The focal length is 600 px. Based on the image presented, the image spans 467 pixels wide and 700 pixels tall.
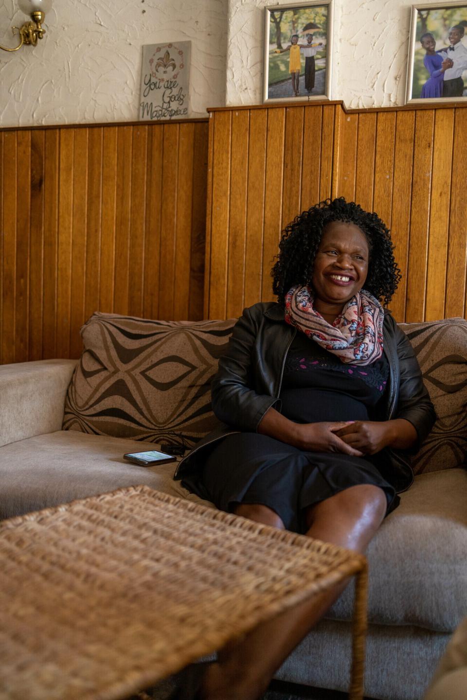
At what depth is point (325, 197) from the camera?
239 cm

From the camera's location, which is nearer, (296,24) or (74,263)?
(296,24)

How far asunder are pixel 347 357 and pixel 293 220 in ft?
2.47

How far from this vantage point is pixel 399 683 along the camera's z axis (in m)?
1.36

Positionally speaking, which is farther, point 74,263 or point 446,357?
point 74,263

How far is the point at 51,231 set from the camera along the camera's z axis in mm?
2918

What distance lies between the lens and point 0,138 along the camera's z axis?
2.98 meters

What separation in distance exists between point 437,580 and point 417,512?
19cm

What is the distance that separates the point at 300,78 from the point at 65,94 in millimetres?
1178

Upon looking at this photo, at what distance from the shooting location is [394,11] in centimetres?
239

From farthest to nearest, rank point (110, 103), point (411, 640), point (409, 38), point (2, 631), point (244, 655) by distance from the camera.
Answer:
1. point (110, 103)
2. point (409, 38)
3. point (411, 640)
4. point (244, 655)
5. point (2, 631)

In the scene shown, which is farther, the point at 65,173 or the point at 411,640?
the point at 65,173

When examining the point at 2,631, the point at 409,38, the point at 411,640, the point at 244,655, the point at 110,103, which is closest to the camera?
the point at 2,631

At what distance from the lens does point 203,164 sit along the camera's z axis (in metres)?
2.67

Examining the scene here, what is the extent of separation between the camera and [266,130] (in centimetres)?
243

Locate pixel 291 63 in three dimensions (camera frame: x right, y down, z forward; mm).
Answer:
(232, -1150, 2410)

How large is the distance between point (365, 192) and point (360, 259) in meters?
0.60

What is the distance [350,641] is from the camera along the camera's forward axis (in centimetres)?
137

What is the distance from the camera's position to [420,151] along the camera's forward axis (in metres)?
2.37

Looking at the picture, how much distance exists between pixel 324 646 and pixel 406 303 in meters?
1.43

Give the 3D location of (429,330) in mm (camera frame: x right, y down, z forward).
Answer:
(659, -66, 2018)

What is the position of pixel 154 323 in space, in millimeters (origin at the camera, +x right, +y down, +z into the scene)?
(-310, -102, 2352)

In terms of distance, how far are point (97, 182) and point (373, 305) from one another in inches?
60.7
